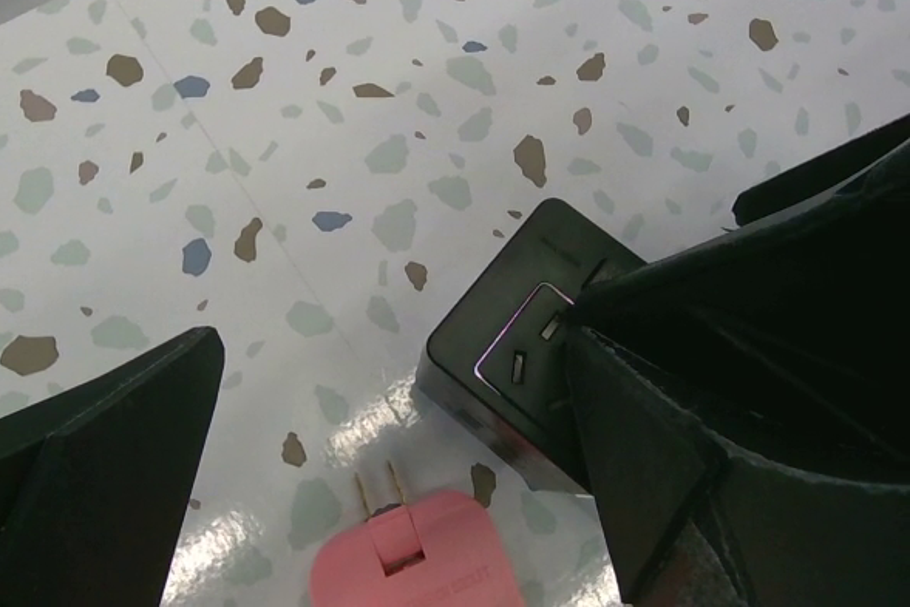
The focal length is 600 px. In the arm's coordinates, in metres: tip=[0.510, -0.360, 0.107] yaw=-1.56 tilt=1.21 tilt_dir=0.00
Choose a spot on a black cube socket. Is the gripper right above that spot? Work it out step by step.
Black cube socket: pixel (493, 363)
Going straight down, the gripper lands at: (397, 389)
Gap right in the image ≈ 0.025 m
Gap up in the image ≈ -0.004 m
Image right, in the arm's axes = (cos(yaw), sin(yaw)) = (cos(-1.56), sin(-1.56)) = (0.011, -1.000)
Image up, in the arm's axes = (-sin(yaw), cos(yaw)) = (1.000, 0.011)
Move = gap right × image right + gap up × image up = 0.025 × (0.011, -1.000) + (-0.004) × (1.000, 0.011) = (-0.004, -0.025) m
New position = tip + move = (0.510, -0.360) + (-0.004, -0.025) = (0.506, -0.385) m
Length of the move = √((-0.004)² + (-0.025)²) = 0.025 m
Lined up (within 0.02 m)? 0.025 ≥ 0.02, so no
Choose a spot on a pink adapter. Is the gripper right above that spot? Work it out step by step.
Pink adapter: pixel (427, 553)
Going straight down, the gripper lands at: (397, 389)
Gap right in the image ≈ 0.010 m
Gap up in the image ≈ -0.056 m
Image right, in the arm's axes = (cos(yaw), sin(yaw)) = (cos(-1.56), sin(-1.56)) = (0.011, -1.000)
Image up, in the arm's axes = (-sin(yaw), cos(yaw)) = (1.000, 0.011)
Move = gap right × image right + gap up × image up = 0.010 × (0.011, -1.000) + (-0.056) × (1.000, 0.011) = (-0.056, -0.011) m
New position = tip + move = (0.510, -0.360) + (-0.056, -0.011) = (0.454, -0.371) m
Length of the move = √((-0.056)² + (-0.011)²) = 0.057 m
Lined up (within 0.02 m)? 0.057 ≥ 0.02, so no
